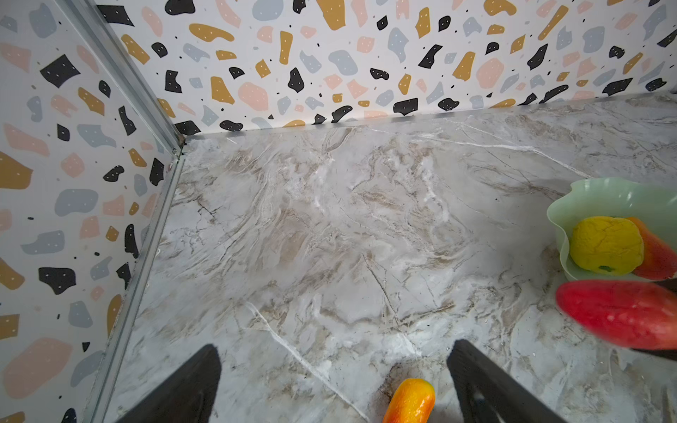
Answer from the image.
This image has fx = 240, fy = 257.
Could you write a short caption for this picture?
Colourful play-food-like objects and a wavy-edged bowl on a marbled surface.
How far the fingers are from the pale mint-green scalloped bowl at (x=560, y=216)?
around 0.401 m
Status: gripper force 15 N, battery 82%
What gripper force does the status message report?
15 N
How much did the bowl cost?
I can't tell from the photo.
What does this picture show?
A marble-patterned surface with speckled terrazzo-style panels behind and to the left, a pale green bowl holding yellow and reddish items at the right, a red object in front of it, and an orange item near the dark gripper fingers at the bottom.
